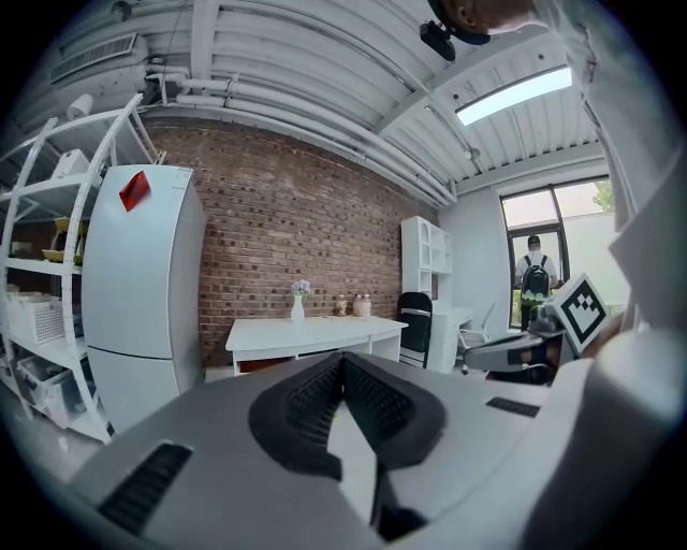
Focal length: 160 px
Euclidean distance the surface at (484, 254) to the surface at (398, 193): 164 centimeters.
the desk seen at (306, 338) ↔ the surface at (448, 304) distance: 238 centimeters.
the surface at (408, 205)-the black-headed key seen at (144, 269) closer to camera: Not in view.
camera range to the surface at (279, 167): 129 centimeters.
